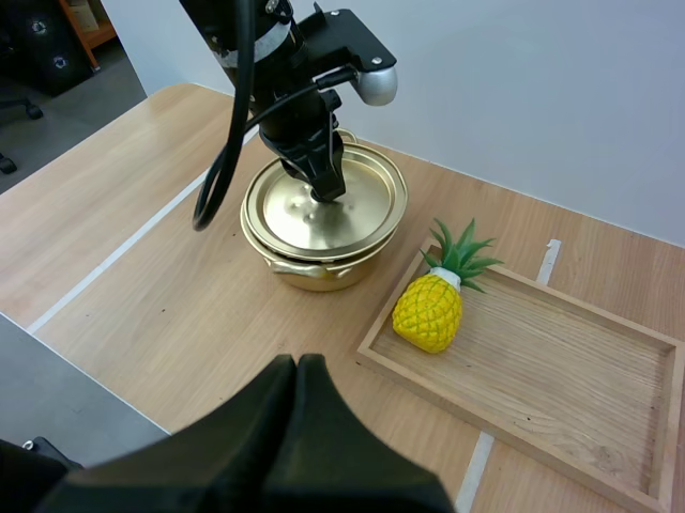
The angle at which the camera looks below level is 52°.
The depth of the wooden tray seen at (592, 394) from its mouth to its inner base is 1.5 cm.
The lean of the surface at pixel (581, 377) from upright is 89°.
